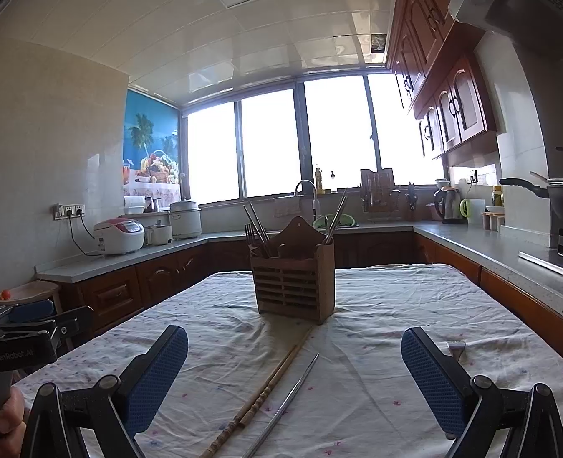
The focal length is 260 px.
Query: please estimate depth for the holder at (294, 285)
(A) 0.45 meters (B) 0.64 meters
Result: A
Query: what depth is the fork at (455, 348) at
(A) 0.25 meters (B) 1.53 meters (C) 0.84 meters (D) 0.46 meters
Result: A
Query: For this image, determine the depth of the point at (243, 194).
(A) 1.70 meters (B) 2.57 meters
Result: B
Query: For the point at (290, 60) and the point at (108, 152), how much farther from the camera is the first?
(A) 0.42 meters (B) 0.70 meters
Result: A
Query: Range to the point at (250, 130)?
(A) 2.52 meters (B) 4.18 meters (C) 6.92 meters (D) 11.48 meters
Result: A
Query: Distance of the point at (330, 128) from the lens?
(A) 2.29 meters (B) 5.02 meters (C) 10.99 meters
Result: A
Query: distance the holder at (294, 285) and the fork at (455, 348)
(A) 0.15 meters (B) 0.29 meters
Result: B
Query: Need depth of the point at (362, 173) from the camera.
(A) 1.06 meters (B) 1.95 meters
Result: B
